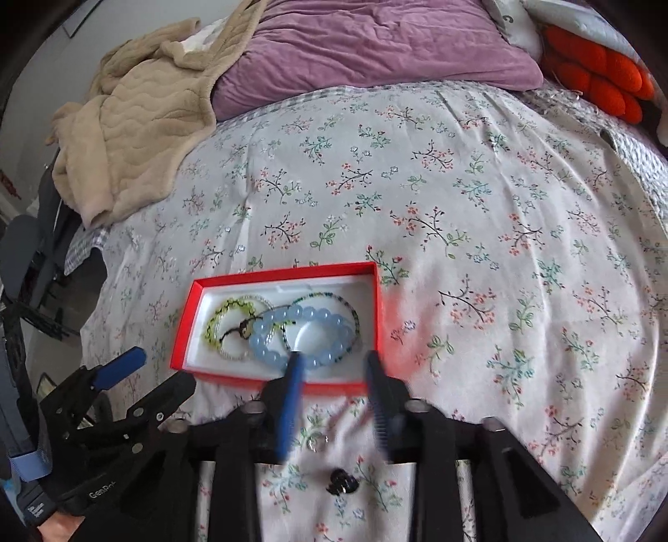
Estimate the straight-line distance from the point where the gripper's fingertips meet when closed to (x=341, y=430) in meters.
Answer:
0.098

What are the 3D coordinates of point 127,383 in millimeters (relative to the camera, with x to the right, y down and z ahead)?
(-294, 128, 261)

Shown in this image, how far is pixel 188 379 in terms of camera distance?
0.143 meters

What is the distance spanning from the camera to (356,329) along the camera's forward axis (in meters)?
0.190

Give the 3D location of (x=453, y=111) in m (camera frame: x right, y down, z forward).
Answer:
(0.179, -0.274, 0.286)

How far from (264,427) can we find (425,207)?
0.258 m

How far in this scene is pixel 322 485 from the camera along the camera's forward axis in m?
0.172

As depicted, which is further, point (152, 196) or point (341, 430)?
point (152, 196)

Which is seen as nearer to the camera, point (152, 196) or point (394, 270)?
point (394, 270)

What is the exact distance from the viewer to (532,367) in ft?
0.541

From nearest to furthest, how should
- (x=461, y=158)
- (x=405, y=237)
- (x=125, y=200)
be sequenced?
(x=405, y=237)
(x=461, y=158)
(x=125, y=200)

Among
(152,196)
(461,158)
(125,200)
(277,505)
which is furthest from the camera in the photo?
(125,200)

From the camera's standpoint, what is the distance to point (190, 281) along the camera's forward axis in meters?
0.300

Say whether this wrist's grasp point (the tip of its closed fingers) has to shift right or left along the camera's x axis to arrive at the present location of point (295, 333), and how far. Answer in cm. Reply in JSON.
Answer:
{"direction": "left", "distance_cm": 3.2}

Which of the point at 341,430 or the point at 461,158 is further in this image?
the point at 461,158

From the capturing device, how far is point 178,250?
333 mm

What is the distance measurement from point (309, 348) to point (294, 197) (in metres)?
0.213

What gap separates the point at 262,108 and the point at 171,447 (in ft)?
1.912

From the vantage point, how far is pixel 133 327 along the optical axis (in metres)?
0.307

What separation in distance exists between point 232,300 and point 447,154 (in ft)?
1.020

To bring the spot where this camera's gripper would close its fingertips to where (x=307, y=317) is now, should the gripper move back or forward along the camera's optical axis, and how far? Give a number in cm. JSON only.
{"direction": "forward", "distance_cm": 7.0}

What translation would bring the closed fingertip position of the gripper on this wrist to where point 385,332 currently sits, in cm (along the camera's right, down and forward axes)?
(4.3, -0.3, 9.1)

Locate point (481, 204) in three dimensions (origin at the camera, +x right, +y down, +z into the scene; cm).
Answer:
(16.3, -10.0, 24.1)

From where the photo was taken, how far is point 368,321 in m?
0.188

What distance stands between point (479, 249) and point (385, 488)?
0.765 feet

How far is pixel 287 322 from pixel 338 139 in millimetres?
266

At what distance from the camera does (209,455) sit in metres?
0.065
